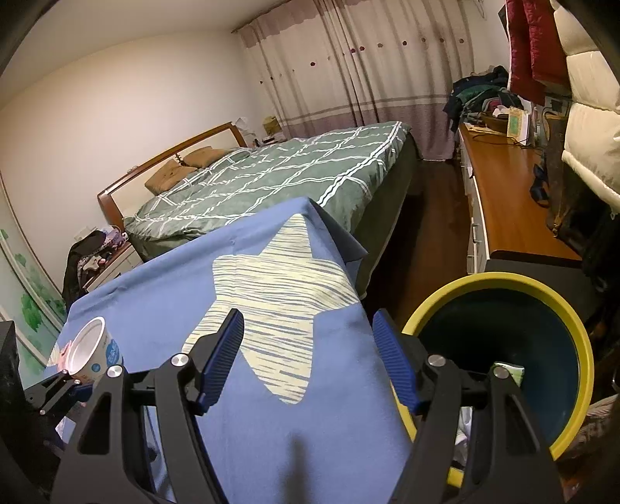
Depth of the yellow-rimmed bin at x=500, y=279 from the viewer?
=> Roughly 20.8 centimeters from the viewpoint.
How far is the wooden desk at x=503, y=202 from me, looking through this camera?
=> I'd say 50.8 centimeters.
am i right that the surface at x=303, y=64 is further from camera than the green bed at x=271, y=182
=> Yes.
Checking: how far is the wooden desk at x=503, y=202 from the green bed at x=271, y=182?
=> It comes to 105.2 centimeters.
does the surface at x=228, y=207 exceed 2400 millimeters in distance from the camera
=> No.
